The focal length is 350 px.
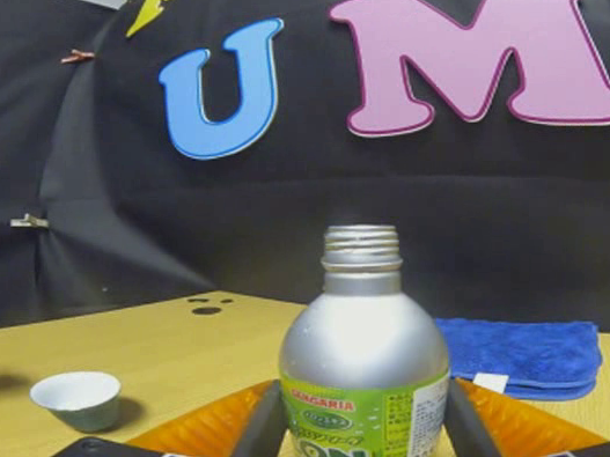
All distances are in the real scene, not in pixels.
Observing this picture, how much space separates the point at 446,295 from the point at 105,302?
0.722 meters

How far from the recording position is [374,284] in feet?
0.392

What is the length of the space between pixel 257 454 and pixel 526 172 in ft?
1.580

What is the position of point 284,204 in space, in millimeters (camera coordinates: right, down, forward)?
(-36, -48, 603)

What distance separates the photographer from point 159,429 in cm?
9.3

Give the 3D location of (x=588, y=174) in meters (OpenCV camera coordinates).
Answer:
(0.380, -0.104, 0.355)

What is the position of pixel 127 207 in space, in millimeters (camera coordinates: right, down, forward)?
(-387, -63, 679)

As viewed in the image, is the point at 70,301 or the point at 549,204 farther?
the point at 70,301

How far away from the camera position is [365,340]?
0.353 feet

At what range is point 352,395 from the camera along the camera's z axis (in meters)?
0.100

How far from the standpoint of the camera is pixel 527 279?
0.420 meters

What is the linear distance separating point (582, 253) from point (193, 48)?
2.762 ft

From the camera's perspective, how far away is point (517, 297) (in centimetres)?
42.6

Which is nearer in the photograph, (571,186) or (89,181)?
(571,186)

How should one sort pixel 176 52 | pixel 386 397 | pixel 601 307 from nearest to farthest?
pixel 386 397
pixel 601 307
pixel 176 52

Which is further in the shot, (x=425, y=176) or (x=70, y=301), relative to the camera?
(x=70, y=301)

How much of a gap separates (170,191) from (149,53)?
37.5 cm

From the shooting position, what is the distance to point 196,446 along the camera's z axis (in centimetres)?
8.5

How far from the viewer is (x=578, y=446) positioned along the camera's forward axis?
0.189 feet

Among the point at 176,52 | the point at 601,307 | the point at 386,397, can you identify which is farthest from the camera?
the point at 176,52

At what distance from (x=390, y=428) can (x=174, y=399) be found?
0.253 meters

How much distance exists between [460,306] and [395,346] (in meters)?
0.427

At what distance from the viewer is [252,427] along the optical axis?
0.324 ft
